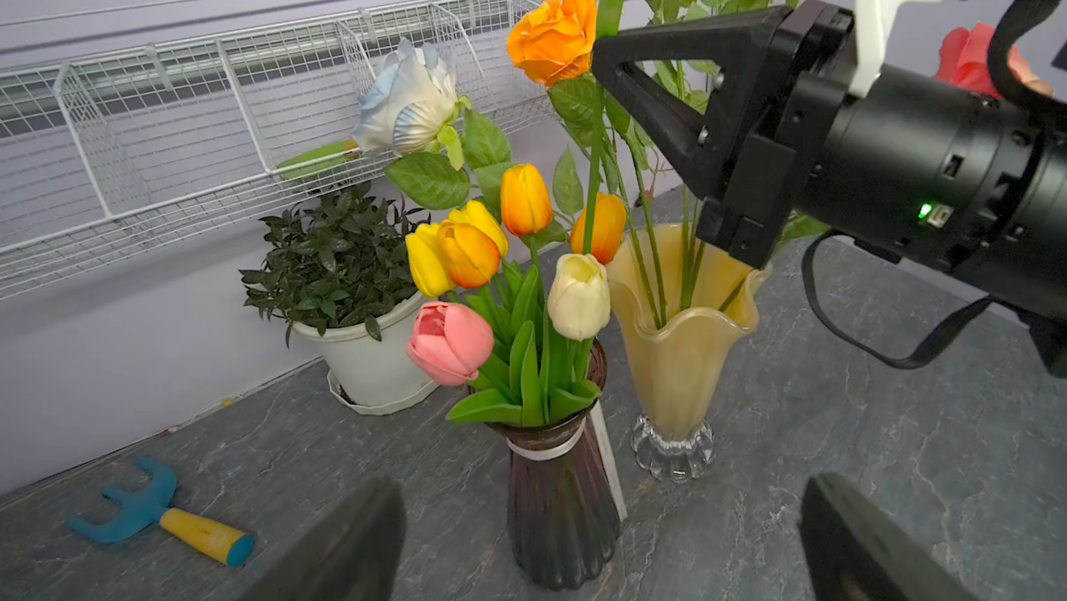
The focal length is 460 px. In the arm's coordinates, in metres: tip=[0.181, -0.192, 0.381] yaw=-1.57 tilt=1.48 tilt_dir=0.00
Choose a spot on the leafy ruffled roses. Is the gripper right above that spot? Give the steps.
Leafy ruffled roses: at (555, 38)
Where the gripper would land: below the picture
Gap right in the picture ≈ -0.026 m
Gap up in the picture ≈ 0.312 m
Picture right, in the arm's axes = (cos(yaw), sin(yaw)) = (cos(-1.57), sin(-1.57)) = (0.001, -1.000)
Picture up, in the arm's axes = (-sin(yaw), cos(yaw)) = (1.000, 0.001)
Move = gap right · picture right + gap up · picture up = -0.026 · (0.001, -1.000) + 0.312 · (1.000, 0.001) = (0.312, 0.026) m
Target = tip + move = (0.181, -0.192) + (0.312, 0.026) = (0.493, -0.166) m
Distance to move = √(0.312² + 0.026²) = 0.313 m
Lined up (within 0.02 m)? 0.313 ≥ 0.02, so no
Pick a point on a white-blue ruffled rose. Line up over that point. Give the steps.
White-blue ruffled rose: at (413, 103)
Where the gripper would land: below the picture
Gap right in the picture ≈ -0.117 m
Gap up in the picture ≈ 0.244 m
Picture right, in the arm's axes = (cos(yaw), sin(yaw)) = (cos(-1.57), sin(-1.57)) = (0.001, -1.000)
Picture up, in the arm's axes = (-sin(yaw), cos(yaw)) = (1.000, 0.001)
Move = gap right · picture right + gap up · picture up = -0.117 · (0.001, -1.000) + 0.244 · (1.000, 0.001) = (0.244, 0.117) m
Target = tip + move = (0.181, -0.192) + (0.244, 0.117) = (0.425, -0.075) m
Distance to move = √(0.244² + 0.117²) = 0.271 m
Lined up already (within 0.02 m)? 0.271 ≥ 0.02, so no
